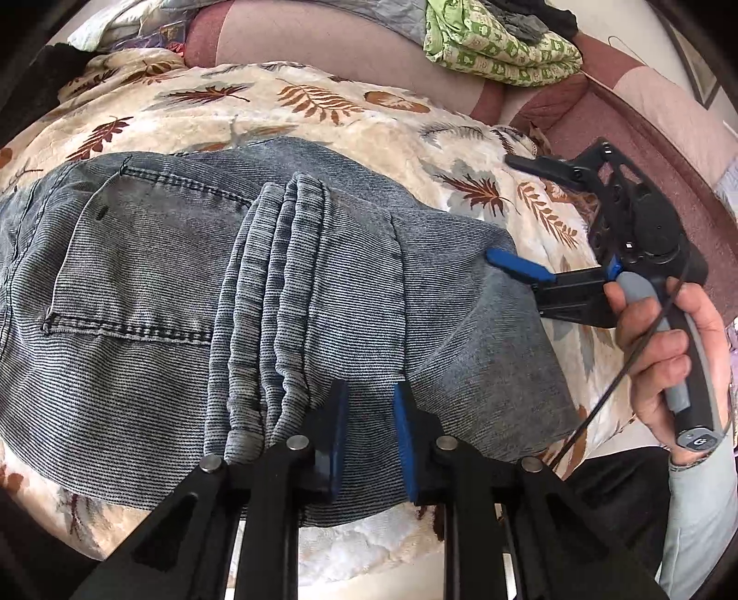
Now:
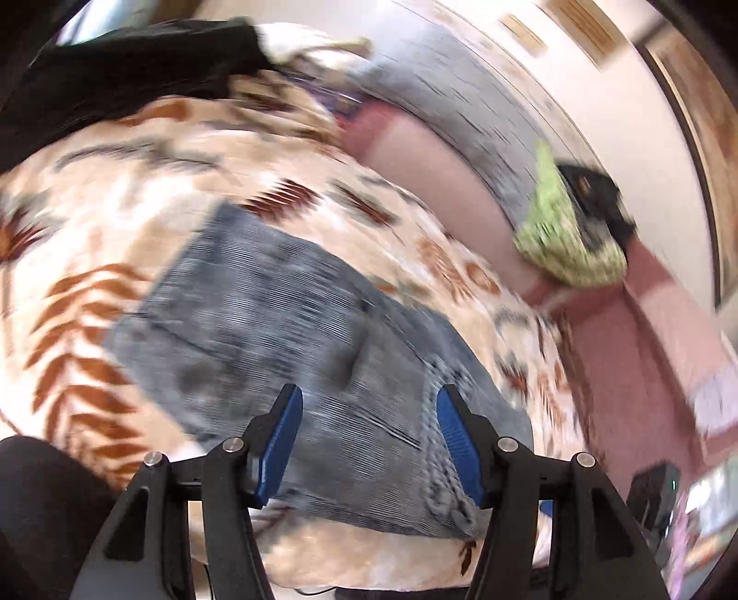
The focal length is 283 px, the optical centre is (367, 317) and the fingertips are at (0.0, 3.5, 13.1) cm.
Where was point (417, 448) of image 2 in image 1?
[202, 346]
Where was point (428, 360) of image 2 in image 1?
[251, 192]
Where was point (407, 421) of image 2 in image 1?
[176, 304]
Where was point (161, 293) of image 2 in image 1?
out of view
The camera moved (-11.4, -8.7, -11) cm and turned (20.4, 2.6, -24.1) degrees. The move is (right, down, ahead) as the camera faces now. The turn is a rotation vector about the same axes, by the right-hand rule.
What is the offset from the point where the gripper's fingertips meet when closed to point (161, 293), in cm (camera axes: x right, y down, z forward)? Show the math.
Same point in image 1: out of view, so can't triangulate
Estimated depth ≈ 15.0 cm
Right of the camera ≈ -13.6 cm
Down from the camera ≈ -1.6 cm
Offset = (right, down, depth) - fingertips = (-13.6, -1.6, 15.0) - (0.0, 3.5, 13.1) = (-13.6, -5.1, 1.9) cm
Would closing now pinch that exact spot? no
